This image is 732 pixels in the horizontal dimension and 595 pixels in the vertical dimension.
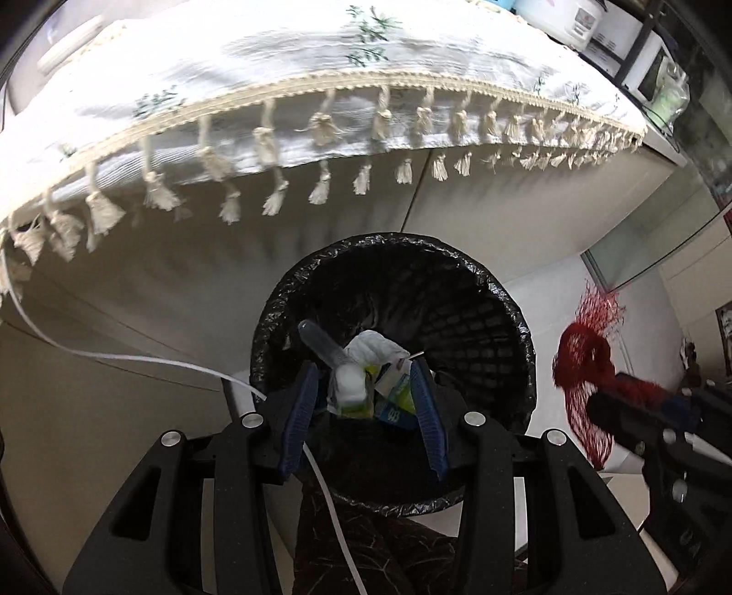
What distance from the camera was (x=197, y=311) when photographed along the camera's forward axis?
0.335 metres

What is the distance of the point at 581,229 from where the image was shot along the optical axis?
0.686 metres

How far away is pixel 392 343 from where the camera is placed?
0.476 meters

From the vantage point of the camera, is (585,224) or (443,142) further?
(585,224)

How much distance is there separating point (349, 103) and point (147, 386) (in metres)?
0.477

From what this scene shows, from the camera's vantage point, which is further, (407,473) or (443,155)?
(407,473)

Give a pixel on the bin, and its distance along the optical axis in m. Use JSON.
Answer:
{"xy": [503, 321], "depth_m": 0.286}

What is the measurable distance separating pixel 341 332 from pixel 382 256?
138mm

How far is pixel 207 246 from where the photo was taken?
0.230 meters

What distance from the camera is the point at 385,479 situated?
24.4 centimetres

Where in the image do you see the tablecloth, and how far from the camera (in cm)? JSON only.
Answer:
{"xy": [275, 92], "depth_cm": 9.8}

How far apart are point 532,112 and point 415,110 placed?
114 mm

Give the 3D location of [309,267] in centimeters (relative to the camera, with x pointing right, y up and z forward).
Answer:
(-5.1, 3.2, 26.8)

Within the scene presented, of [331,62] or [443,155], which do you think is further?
[443,155]

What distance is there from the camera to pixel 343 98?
0.379 feet

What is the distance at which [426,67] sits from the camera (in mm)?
112

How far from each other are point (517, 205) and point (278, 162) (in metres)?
0.388

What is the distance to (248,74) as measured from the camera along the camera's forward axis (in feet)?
0.287

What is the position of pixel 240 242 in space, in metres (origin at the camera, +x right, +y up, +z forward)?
(-0.117, 0.056, 0.247)
